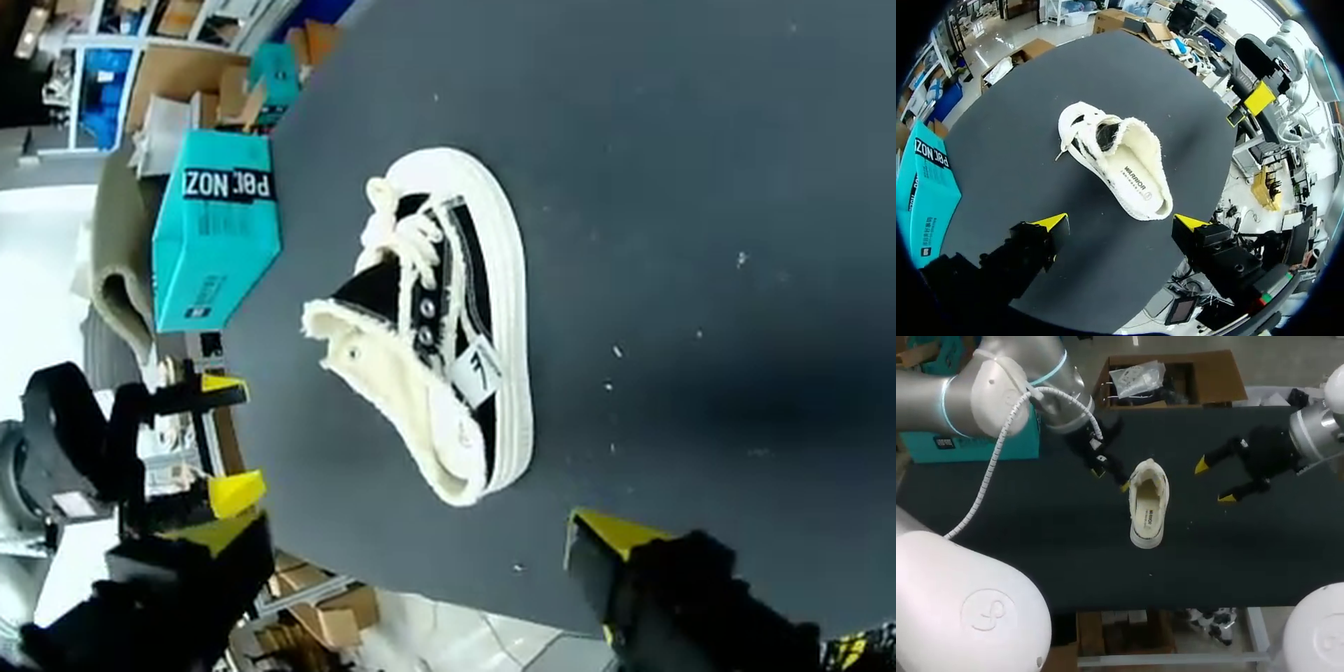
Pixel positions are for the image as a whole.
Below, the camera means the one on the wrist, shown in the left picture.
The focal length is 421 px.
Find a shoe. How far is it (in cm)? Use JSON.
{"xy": [446, 348], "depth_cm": 24.6}
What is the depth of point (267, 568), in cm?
9.9
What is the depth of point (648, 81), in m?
0.190
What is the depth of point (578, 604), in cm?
26.1
